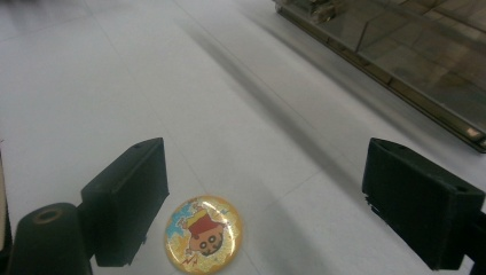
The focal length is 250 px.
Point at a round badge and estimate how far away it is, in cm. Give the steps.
Pixel: (203, 232)
Opposite edges: (165, 234), (241, 234)
Span in the image = 241 - 165 = 76 px
True span ≈ 4.3 cm
Distance from the camera = focal length * true span / span in the image = 250 * 4.3 / 76 = 14.1 cm
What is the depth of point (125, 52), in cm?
24.8
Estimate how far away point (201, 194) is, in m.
0.159
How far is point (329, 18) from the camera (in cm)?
13.3
